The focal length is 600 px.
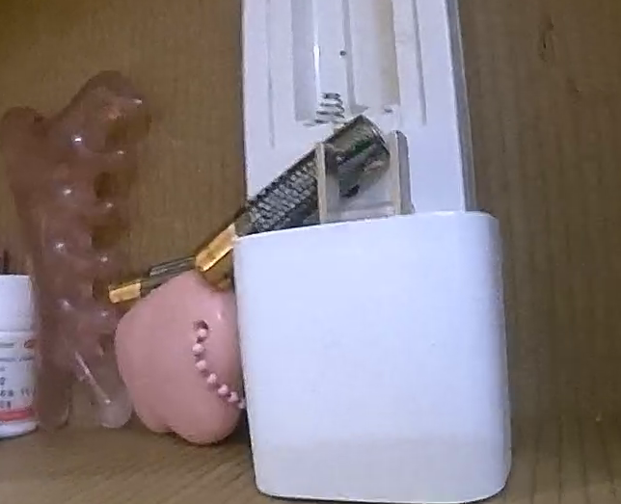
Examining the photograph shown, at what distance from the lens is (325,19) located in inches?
4.69

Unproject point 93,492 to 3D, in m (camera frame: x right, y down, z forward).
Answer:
(-0.042, 0.042, 0.099)

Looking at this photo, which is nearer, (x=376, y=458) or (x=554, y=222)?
(x=376, y=458)

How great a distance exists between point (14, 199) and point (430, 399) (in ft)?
0.495

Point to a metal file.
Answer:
(244, 225)

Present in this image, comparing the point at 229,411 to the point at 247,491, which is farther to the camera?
the point at 229,411

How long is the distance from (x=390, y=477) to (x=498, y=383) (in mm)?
20

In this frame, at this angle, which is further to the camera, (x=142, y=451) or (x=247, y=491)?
(x=142, y=451)

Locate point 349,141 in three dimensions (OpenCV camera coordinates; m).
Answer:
(0.006, -0.020, 0.104)

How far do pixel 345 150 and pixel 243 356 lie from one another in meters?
0.040

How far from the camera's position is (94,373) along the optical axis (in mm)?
153

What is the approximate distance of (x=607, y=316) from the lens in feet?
0.347

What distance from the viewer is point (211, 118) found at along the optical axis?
0.148m

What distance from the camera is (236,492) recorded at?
92 millimetres

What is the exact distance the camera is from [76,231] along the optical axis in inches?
6.29

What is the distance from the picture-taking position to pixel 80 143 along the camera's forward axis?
160 millimetres

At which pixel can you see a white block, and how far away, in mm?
(374, 359), 81 mm

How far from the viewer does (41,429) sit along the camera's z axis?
157 mm

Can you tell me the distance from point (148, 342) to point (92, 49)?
0.097 metres
